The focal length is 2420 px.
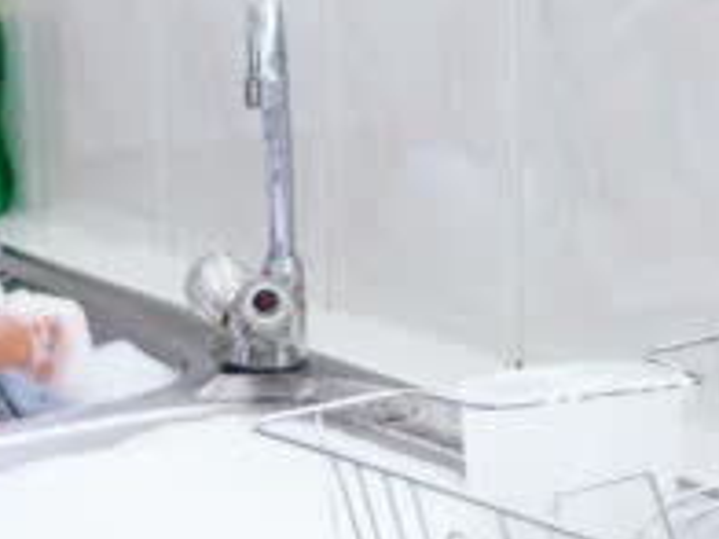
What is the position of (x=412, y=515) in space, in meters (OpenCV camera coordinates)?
(0.03, 0.13, 1.32)

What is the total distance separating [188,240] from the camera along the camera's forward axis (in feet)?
6.33

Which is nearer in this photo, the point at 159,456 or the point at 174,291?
the point at 159,456

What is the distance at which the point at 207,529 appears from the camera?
1440 millimetres

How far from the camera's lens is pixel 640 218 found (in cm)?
145

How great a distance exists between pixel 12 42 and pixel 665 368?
3.43ft

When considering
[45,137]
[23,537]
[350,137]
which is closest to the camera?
[23,537]

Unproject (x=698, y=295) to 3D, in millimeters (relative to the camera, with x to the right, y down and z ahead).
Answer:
(198, 15, 1410)

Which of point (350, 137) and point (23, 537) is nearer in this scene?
point (23, 537)

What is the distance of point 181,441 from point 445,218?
0.24m

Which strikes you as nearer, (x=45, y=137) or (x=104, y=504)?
(x=104, y=504)

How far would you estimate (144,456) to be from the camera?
5.08ft

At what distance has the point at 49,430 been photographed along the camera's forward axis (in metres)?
1.53

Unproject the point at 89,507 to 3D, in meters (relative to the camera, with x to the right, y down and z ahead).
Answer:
(-0.16, 0.15, 1.47)

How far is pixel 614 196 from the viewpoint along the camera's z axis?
4.82 ft

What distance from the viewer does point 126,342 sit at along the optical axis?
1.78 meters

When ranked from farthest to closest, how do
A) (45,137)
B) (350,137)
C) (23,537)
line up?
1. (45,137)
2. (350,137)
3. (23,537)

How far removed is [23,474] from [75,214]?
0.62 metres

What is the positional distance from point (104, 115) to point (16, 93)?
0.17 metres

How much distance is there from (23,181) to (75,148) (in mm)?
110

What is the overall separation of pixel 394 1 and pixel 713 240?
35 centimetres

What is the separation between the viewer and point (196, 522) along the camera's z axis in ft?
4.76

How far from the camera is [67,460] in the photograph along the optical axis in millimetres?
1523
